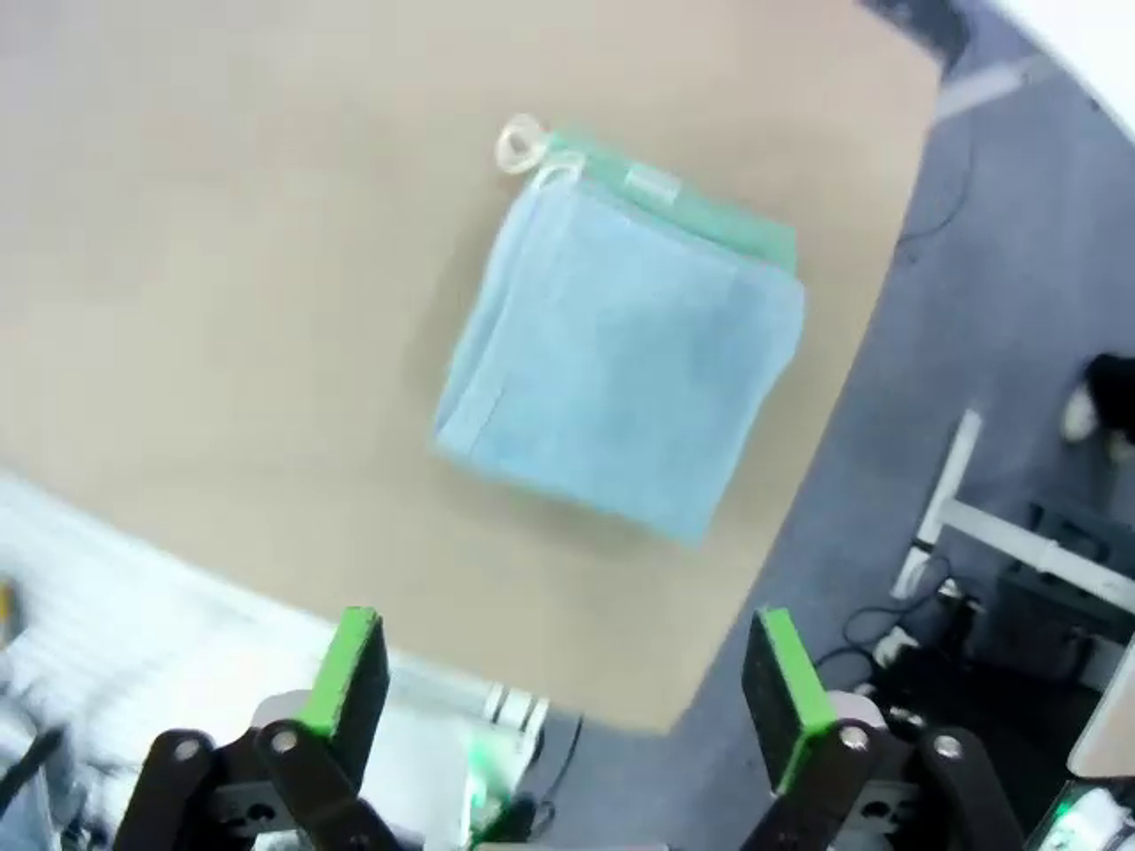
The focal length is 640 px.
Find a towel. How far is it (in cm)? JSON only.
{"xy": [625, 346], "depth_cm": 36.5}
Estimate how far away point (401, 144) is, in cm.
36.9
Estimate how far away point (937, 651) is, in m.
1.43
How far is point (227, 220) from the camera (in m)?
0.36
